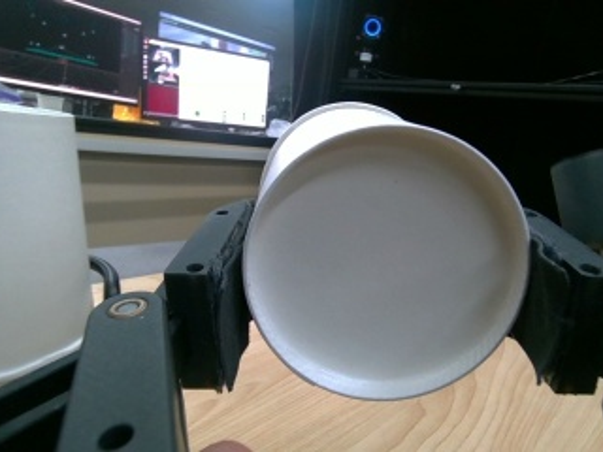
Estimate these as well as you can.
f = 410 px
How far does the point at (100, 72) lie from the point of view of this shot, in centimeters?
168.3 cm
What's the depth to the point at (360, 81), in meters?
1.414 m
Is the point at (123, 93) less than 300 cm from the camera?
yes
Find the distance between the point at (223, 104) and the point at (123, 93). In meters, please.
0.457 m
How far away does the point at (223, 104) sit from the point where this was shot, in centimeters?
203.8 cm
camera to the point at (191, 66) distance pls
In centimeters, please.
192.0 cm
